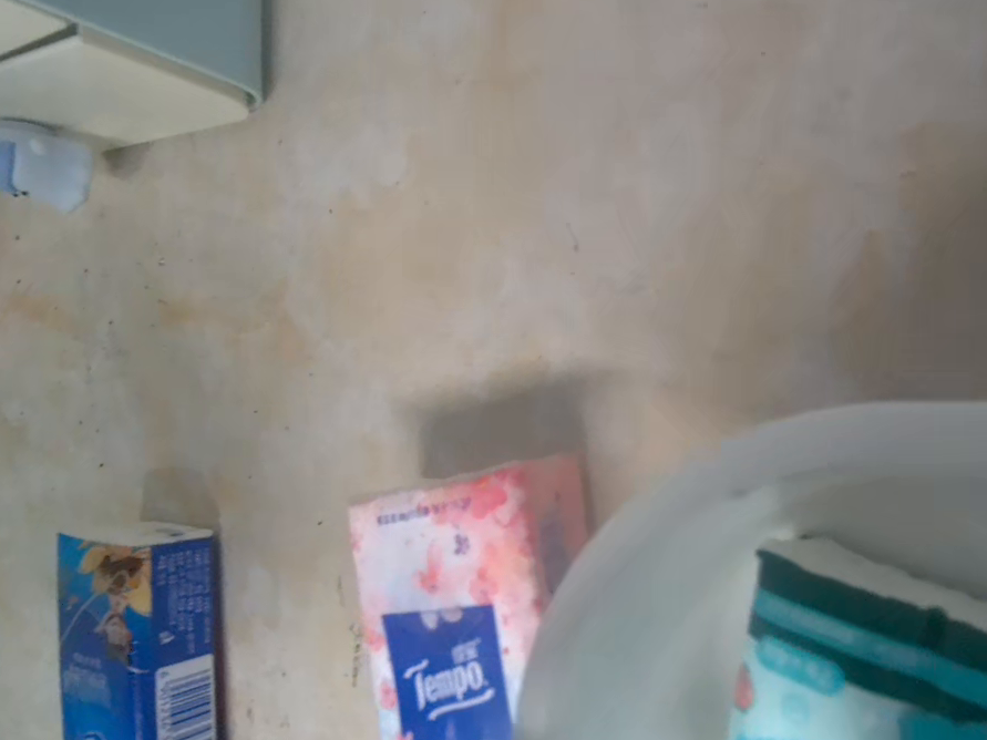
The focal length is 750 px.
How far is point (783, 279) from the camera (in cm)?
14.0
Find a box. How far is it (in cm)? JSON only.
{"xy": [135, 579], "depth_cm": 21.2}
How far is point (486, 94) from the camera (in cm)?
17.2
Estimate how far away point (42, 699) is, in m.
0.299
